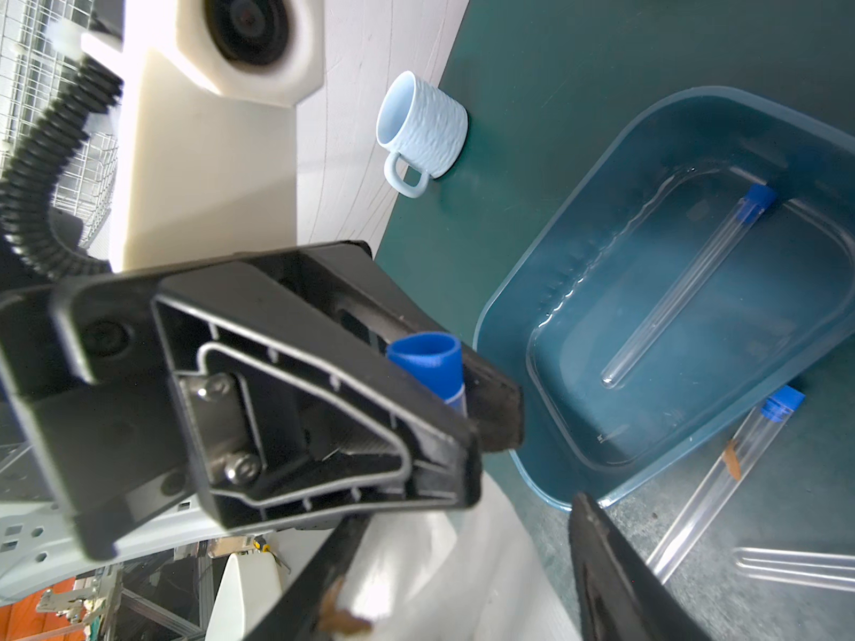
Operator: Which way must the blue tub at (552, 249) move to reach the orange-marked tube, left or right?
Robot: right
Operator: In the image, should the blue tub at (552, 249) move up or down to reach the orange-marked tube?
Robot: down
